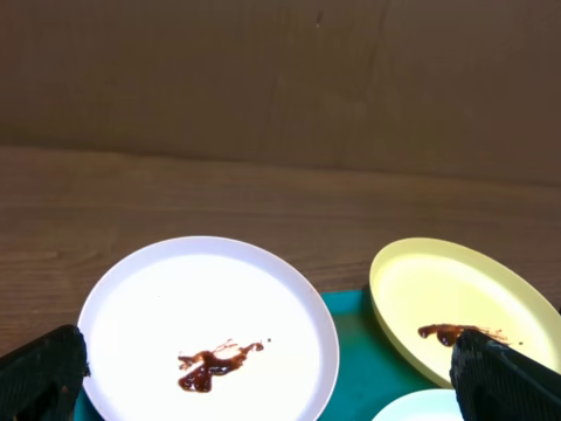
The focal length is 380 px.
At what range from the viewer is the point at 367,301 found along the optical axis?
37.0cm

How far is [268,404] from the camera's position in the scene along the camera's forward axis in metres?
0.251

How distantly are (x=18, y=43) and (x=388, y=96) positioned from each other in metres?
0.537

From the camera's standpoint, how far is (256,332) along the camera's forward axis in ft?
0.970

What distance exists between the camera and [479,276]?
40.6 cm

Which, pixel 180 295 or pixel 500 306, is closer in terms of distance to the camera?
pixel 180 295

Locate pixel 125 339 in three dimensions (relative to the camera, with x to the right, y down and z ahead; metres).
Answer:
(-0.109, 0.091, 0.262)

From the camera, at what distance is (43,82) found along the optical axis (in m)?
0.506

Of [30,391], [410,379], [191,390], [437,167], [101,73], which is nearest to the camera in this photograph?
[30,391]

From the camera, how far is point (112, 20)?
48.2 cm

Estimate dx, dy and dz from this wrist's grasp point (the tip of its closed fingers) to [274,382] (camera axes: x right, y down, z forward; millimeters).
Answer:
(-1, 87, 169)

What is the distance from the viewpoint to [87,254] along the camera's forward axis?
1.196ft

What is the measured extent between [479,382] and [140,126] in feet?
1.864

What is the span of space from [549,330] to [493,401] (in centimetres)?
34.8

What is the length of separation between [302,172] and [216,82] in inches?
7.76

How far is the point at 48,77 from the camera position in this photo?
0.504 metres

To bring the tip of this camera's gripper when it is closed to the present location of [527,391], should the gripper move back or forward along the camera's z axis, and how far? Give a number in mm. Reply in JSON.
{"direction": "back", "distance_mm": 25}

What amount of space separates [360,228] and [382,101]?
0.803 ft

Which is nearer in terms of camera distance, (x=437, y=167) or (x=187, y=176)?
(x=187, y=176)

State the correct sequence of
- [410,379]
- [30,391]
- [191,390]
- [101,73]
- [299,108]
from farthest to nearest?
1. [299,108]
2. [101,73]
3. [410,379]
4. [191,390]
5. [30,391]

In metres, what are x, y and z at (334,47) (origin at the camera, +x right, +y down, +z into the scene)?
(0.080, -0.241, 0.563)

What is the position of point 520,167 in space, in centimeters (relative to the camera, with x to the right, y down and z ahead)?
(48.4, -8.6, 77.3)

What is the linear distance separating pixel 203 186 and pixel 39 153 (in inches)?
9.48

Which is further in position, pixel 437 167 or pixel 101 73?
pixel 437 167

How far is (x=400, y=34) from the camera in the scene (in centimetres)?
57.4

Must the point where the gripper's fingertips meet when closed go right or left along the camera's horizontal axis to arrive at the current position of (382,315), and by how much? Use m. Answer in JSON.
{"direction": "right", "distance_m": 0.088}

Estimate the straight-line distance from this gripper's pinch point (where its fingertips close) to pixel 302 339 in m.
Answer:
0.214
